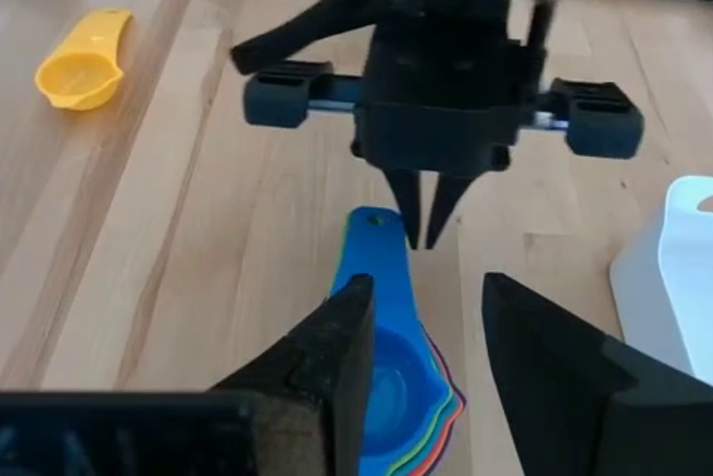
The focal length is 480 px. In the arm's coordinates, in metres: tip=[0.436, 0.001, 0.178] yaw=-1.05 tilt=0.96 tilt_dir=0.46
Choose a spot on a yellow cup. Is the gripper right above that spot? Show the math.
Yellow cup: at (84, 70)
Spot straight below the gripper: (382, 414)
Gap right in the picture ≈ -0.217 m
Gap up in the picture ≈ 0.236 m
Picture right, in the arm's axes = (cos(yaw), sin(yaw)) = (cos(-1.05), sin(-1.05)) = (0.498, -0.867)
Picture up, in the arm's axes = (-sin(yaw), cos(yaw)) = (0.867, 0.498)
Move = gap right · picture right + gap up · picture up = -0.217 · (0.498, -0.867) + 0.236 · (0.867, 0.498) = (0.097, 0.306) m
Goal = tip + move = (0.436, 0.001) + (0.097, 0.306) = (0.533, 0.307) m
Distance to move = √(0.097² + 0.306²) = 0.321 m
Lined up (within 0.02 m)? 0.321 ≥ 0.02, so no
